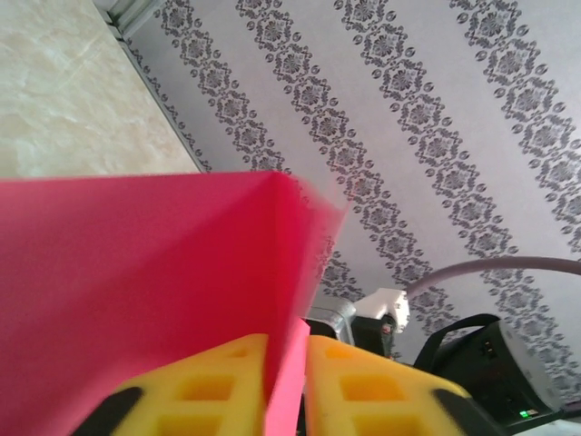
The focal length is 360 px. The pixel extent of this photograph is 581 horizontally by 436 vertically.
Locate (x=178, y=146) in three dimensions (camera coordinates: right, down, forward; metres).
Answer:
(-0.169, -0.118, 0.567)

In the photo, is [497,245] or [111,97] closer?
[111,97]

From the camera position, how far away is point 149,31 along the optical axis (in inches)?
24.52

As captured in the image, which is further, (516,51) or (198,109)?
(198,109)

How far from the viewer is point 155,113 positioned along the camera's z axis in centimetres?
55.4

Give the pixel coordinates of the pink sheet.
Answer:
(136, 263)

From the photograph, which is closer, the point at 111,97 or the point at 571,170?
the point at 111,97

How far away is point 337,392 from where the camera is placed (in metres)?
0.063

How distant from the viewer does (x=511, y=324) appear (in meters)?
0.626

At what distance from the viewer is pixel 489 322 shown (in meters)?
0.210

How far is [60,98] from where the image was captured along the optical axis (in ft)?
1.339

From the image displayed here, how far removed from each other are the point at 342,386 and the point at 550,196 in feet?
2.017

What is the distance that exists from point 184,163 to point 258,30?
24.9cm

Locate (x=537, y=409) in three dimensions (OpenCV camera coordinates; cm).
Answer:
(13.1, 9.7, 18.2)

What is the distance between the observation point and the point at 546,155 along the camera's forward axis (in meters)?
0.520

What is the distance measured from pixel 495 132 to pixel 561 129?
0.085 metres

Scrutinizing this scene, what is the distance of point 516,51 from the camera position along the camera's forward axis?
491 mm

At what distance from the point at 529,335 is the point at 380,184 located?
0.379 metres
